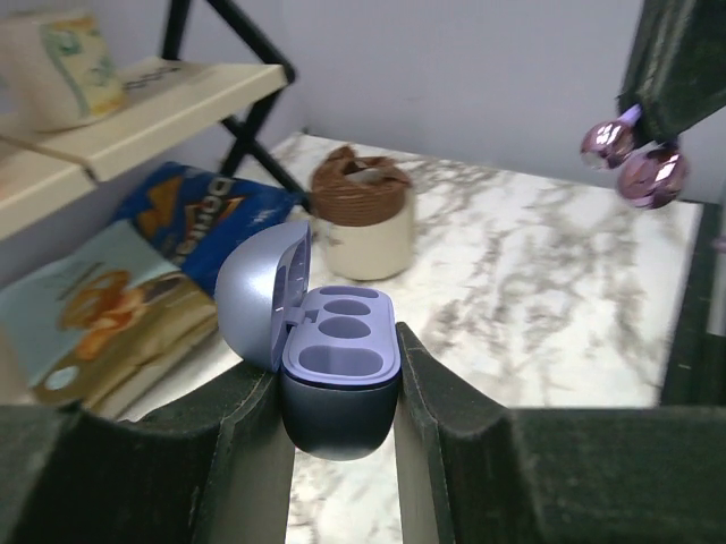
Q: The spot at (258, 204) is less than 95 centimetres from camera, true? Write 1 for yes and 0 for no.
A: 1
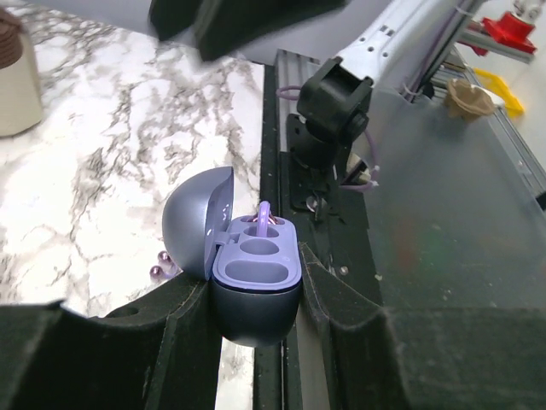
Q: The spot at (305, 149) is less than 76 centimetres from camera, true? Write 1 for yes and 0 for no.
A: 1
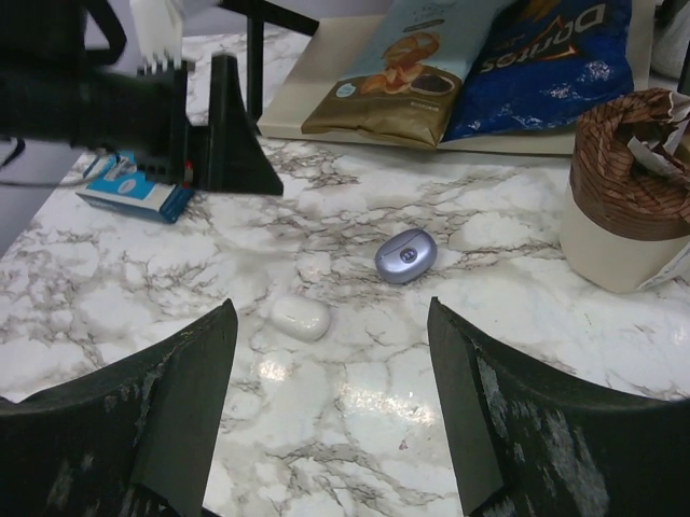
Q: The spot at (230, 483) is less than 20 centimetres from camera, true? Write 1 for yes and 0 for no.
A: 0
